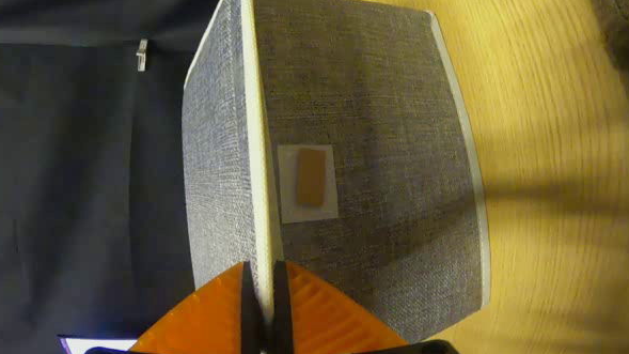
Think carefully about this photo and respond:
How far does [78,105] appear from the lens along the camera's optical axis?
0.890 metres

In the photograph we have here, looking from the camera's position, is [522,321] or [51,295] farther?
[51,295]

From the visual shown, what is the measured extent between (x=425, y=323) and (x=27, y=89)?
3.993 feet

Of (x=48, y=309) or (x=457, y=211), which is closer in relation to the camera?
(x=457, y=211)

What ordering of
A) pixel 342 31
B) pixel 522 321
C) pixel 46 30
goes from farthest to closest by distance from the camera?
pixel 46 30 > pixel 522 321 > pixel 342 31

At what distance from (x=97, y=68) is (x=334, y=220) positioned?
3.572ft

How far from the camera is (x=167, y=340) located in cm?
8.4

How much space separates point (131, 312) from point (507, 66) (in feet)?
3.923

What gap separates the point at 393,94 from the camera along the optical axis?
0.663ft

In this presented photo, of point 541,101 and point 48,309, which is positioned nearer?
point 541,101

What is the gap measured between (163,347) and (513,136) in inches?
9.72

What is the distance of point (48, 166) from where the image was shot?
85.4 centimetres

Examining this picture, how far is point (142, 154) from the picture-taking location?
98.0 centimetres

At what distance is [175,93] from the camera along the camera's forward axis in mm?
1017

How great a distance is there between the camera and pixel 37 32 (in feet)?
2.486

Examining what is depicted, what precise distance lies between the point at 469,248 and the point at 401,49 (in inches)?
6.35

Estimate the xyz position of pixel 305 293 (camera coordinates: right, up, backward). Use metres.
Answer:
(-0.002, -0.048, -0.120)

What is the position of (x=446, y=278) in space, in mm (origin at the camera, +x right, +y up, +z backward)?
(87, -78, -210)

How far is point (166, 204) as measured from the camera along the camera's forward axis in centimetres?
100.7

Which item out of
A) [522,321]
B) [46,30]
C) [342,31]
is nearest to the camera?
[342,31]

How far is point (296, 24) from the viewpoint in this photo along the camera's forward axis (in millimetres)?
174

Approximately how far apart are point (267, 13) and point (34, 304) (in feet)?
4.100

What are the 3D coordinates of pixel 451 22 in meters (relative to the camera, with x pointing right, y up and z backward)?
(0.118, 0.138, -0.247)
